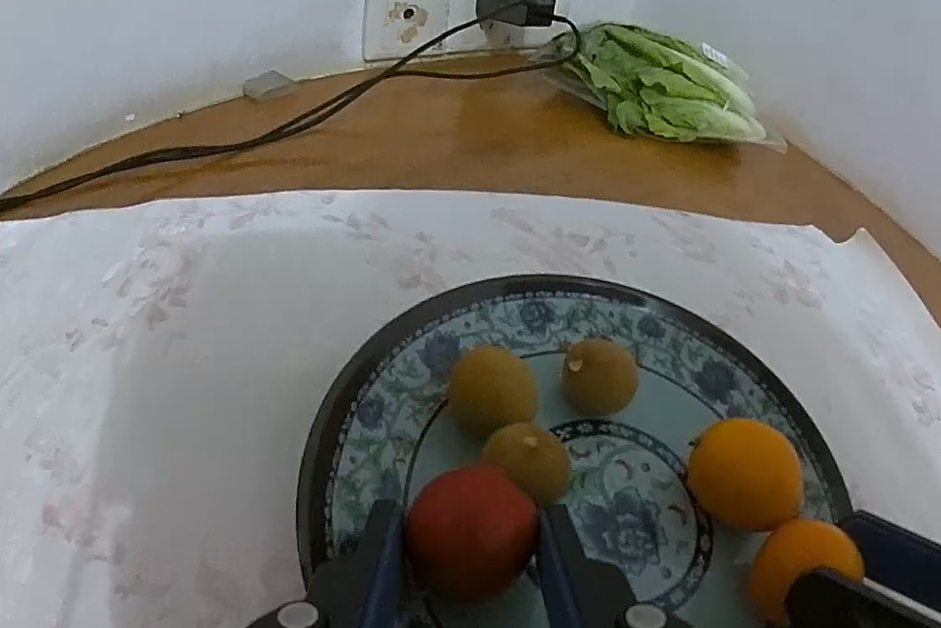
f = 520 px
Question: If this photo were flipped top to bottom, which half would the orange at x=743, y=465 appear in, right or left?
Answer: right

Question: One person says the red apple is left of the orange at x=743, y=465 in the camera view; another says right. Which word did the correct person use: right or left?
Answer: left

